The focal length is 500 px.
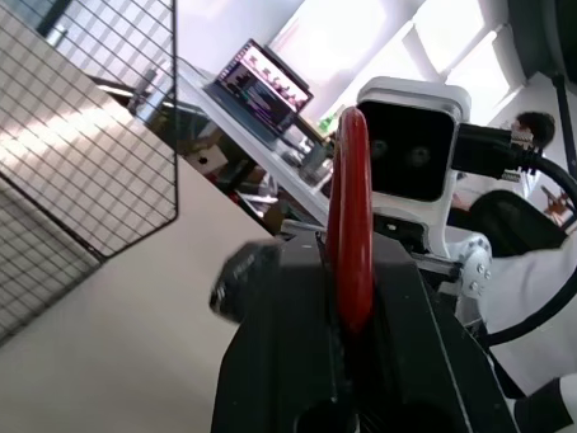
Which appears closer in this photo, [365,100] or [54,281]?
[365,100]

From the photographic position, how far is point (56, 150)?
47.6 cm

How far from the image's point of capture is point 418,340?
6.3 centimetres

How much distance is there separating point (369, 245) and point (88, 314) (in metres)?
0.305

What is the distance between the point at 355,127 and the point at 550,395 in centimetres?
37.9

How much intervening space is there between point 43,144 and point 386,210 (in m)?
0.380

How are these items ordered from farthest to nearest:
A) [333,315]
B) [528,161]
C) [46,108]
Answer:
1. [46,108]
2. [528,161]
3. [333,315]

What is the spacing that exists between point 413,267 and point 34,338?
27.3 cm

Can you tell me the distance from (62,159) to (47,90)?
153mm

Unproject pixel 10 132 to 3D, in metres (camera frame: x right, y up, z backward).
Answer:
(-0.247, 0.075, -0.444)

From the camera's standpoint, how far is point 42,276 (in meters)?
0.330

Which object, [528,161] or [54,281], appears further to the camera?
[54,281]

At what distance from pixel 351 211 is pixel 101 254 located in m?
0.350

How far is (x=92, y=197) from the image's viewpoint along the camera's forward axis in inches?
17.84

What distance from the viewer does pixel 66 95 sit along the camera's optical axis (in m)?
0.606

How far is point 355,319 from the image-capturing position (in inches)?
2.69

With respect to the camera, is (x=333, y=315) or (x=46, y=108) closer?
(x=333, y=315)

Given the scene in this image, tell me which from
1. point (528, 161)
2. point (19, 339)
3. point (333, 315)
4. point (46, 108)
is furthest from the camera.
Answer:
point (46, 108)

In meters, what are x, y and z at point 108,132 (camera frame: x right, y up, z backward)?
(-0.215, 0.101, -0.601)

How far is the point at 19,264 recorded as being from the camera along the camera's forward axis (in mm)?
325

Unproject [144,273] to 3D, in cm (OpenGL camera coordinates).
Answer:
(-11.9, -4.7, -41.5)

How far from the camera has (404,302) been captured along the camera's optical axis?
68mm

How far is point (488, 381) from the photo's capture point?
0.206 feet
